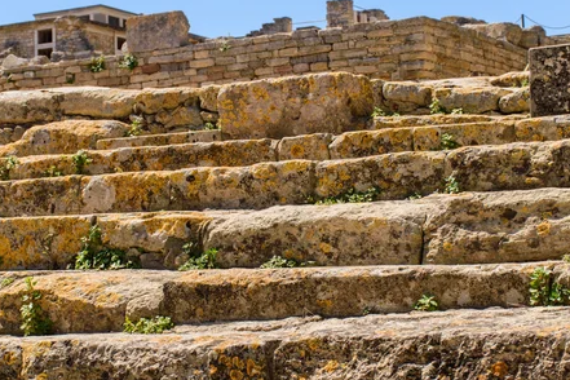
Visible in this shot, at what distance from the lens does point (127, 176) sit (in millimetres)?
5437

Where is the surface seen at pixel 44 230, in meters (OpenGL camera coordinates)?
(-1.35, -0.23, -5.06)

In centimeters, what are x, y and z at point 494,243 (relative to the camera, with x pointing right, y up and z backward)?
(93, -24, -403)

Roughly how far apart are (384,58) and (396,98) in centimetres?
716

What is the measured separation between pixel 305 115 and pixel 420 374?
3154 millimetres

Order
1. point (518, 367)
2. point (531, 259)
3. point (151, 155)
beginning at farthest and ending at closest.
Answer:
point (151, 155) > point (531, 259) > point (518, 367)

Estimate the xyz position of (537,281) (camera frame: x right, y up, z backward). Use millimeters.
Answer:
(1022, -370, -3669)

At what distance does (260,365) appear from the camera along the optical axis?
11.4ft

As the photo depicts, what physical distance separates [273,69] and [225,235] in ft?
32.9

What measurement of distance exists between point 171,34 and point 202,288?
38.2ft

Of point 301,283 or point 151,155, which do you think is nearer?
point 301,283

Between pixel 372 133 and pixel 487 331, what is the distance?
2.37 metres

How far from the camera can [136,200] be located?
17.6 ft

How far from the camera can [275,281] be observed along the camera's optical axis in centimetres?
405

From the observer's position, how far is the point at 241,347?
351 centimetres

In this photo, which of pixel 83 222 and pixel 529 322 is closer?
pixel 529 322

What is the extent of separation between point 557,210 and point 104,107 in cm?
448

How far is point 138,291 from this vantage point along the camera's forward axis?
426 cm

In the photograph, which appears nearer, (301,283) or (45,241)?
(301,283)

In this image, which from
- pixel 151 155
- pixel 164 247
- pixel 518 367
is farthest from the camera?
pixel 151 155

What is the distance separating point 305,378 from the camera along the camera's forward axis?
3402 mm

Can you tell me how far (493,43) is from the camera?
1533 centimetres

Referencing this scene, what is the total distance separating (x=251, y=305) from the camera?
405 centimetres
